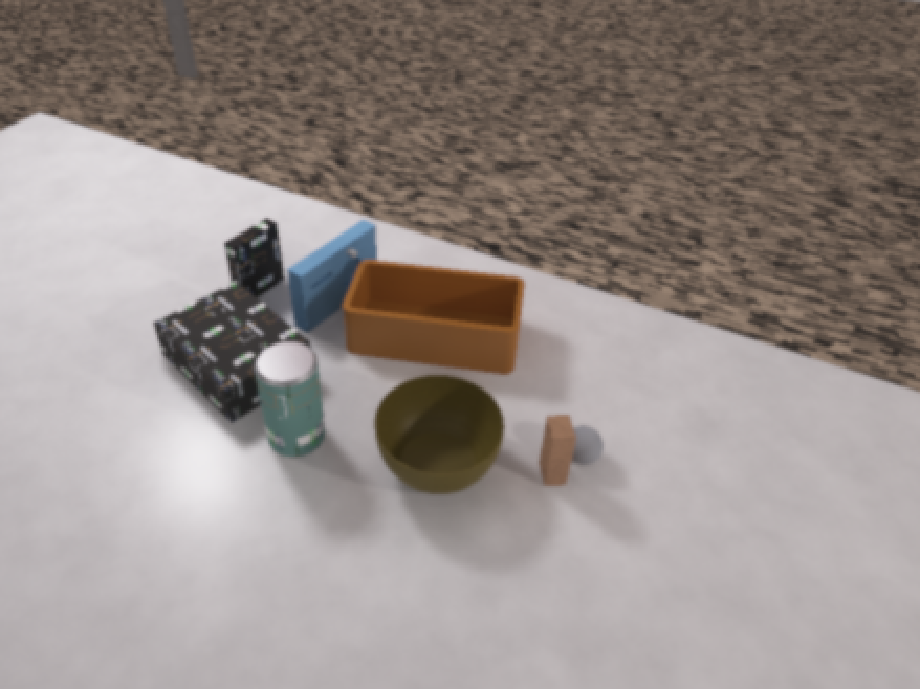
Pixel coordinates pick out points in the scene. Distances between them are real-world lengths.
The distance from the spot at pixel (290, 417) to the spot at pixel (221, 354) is 149 millimeters.
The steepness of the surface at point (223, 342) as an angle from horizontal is 0°.
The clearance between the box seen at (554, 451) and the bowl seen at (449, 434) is 44 millimeters.
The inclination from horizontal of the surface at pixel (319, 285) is 89°.
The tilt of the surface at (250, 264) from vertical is 0°.
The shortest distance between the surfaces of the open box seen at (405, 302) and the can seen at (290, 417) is 114 millimeters.
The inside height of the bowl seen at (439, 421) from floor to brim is 66 millimeters.
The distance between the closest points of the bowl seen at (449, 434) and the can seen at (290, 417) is 64 millimeters.
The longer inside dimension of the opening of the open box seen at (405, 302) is 204 millimeters.
